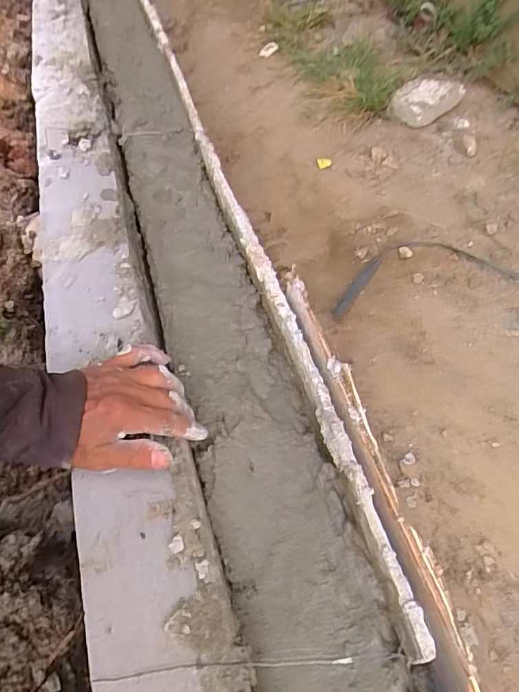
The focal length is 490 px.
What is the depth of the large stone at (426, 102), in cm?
89.6
